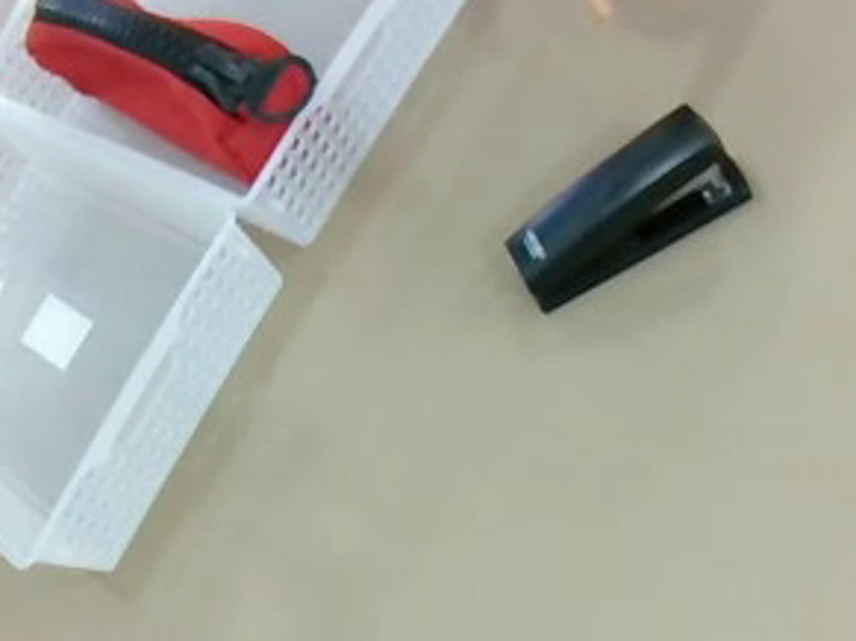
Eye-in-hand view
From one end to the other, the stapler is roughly 110 millimeters.
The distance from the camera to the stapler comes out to 479 millimeters.
